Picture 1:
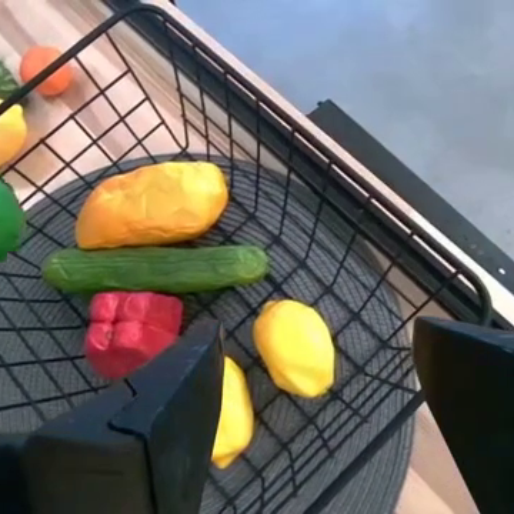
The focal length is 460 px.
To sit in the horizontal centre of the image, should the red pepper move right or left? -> Right.
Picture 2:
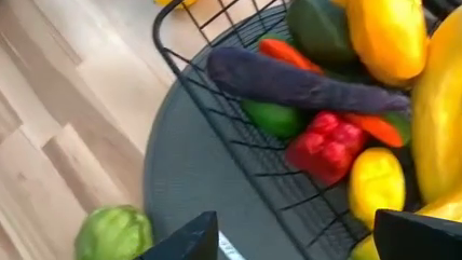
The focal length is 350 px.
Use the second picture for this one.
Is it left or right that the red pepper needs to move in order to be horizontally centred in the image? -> Left.
